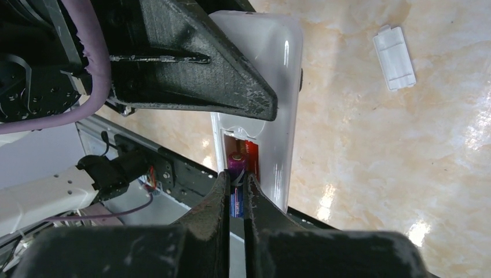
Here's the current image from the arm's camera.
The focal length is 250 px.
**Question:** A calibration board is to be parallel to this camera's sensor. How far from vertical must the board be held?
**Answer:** Around 48°

